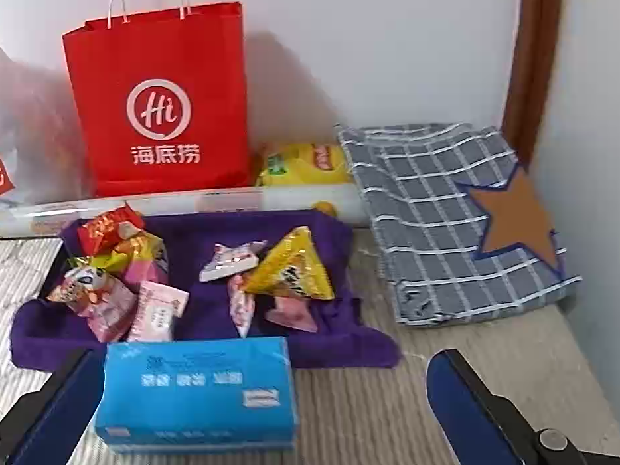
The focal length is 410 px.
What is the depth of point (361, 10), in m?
0.526
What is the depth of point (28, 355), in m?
0.353
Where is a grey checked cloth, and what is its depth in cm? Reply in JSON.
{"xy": [410, 171], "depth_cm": 53.7}
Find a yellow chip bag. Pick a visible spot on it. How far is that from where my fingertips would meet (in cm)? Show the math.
Where the fingertips would meet: pixel (269, 350), depth ≈ 12.9 cm
Yellow chip bag: pixel (292, 269), depth ≈ 37.6 cm
Forward = object depth − fingertip depth = 37.6 − 12.9 = 24.7 cm
Right of the fingertips ≈ 2.3 cm
Down from the fingertips ≈ -0.8 cm
Distance = √(forward² + right² + down²) = √(24.7² + 2.3² + (-0.8)²) = 24.8 cm
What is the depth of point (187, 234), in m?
0.516
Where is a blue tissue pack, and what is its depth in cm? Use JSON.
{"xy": [182, 395], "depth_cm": 28.8}
